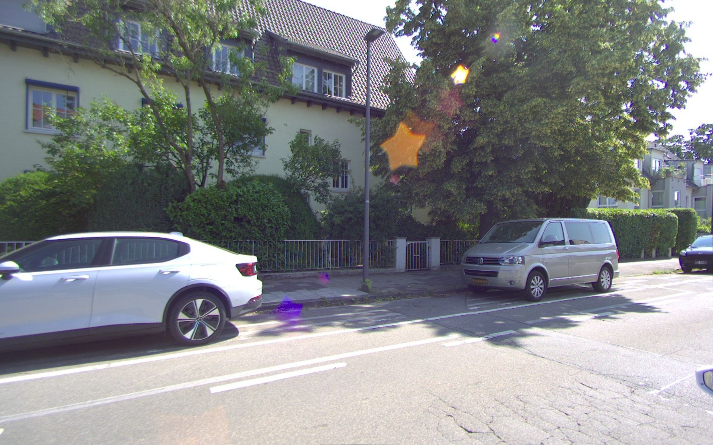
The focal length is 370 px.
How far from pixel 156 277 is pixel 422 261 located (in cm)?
1101

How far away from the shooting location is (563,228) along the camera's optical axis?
923cm

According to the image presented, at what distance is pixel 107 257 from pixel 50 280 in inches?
22.8

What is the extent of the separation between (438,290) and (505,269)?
197 centimetres

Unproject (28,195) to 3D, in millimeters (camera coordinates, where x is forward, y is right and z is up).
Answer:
(8897, -8048, 694)

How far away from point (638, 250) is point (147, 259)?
26063mm

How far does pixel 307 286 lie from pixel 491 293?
15.1 ft

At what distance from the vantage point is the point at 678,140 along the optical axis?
5169cm

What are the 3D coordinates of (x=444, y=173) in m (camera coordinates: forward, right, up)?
(13.82, 3.21, 1.87)

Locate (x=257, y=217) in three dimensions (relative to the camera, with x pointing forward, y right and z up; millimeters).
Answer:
(10245, -2847, 215)

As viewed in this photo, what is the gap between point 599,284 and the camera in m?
9.90

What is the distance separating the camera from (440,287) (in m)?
9.69

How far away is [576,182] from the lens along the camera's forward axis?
1591 centimetres

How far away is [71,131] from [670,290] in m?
17.1

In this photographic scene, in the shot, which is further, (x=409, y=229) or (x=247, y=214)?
(x=409, y=229)

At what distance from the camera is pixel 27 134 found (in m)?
12.2

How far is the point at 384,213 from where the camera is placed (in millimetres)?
12326

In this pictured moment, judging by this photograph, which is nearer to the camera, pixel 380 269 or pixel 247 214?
pixel 247 214

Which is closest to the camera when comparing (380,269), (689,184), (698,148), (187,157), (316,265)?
(187,157)

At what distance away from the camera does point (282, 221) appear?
1076 cm

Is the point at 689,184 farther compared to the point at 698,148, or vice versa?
the point at 698,148

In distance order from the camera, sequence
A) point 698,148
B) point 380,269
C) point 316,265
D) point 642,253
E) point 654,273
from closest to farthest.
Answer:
point 316,265
point 380,269
point 654,273
point 642,253
point 698,148

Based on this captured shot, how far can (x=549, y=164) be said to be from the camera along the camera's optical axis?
1353cm
